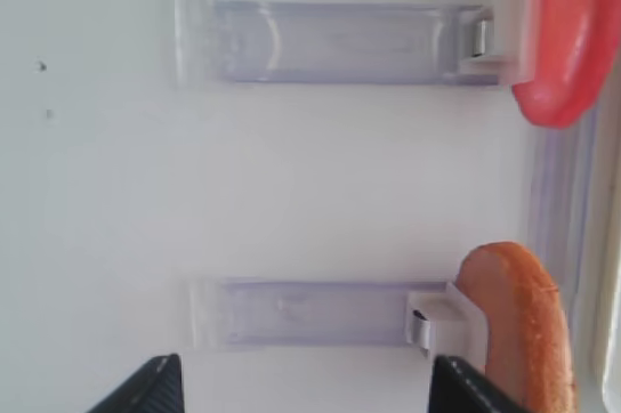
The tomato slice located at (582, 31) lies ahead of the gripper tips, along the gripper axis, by 0.111 m.
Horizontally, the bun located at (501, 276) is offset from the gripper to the right.
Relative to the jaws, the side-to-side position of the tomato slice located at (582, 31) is 0.099 m right.
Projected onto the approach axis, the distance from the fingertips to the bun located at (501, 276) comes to 0.083 m.
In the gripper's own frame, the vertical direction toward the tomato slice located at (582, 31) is up.
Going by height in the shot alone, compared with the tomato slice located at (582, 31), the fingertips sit lower.
